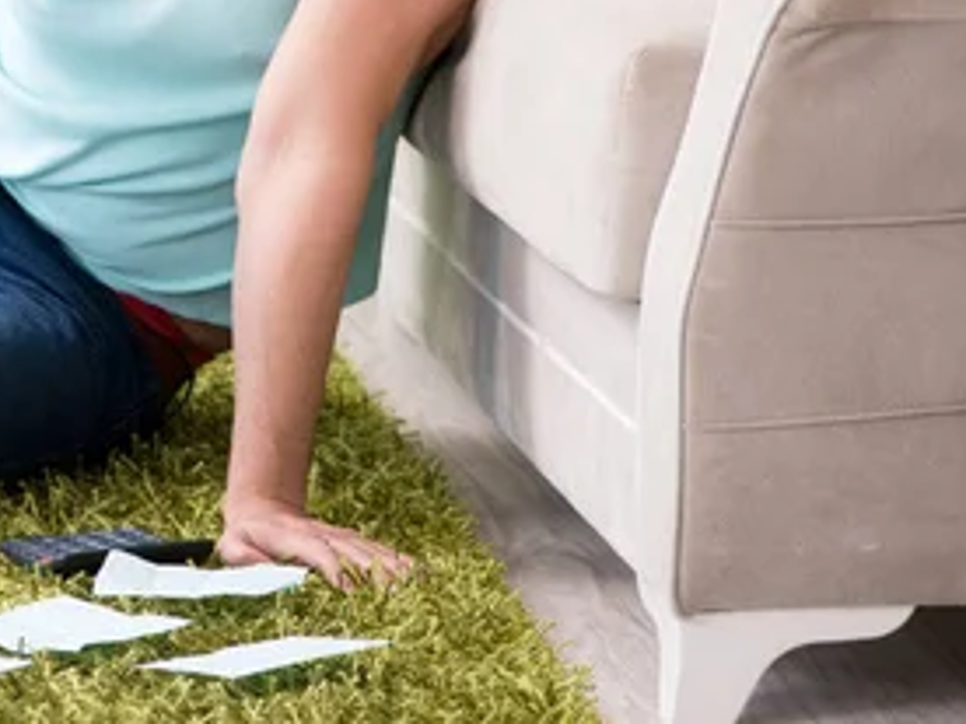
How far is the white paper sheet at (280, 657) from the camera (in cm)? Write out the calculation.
Endpoints: (143, 666), (387, 642)
Real size ≈ 16.9 cm
Apparent size = √((387 − 143)² + (666 − 642)²) = 245 px
Focal length ≈ 4860 px
Distance from the camera = focal length × real size ÷ apparent size = 4860 × 16.9 ÷ 245 = 335.2 cm
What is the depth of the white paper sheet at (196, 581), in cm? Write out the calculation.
Endpoints: (96, 573), (303, 584)
Real size ≈ 14.9 cm
Apparent size = √((303 − 96)² + (584 − 573)²) = 207 px
Distance from the camera = focal length × real size ÷ apparent size = 4860 × 14.9 ÷ 207 = 349.8 cm
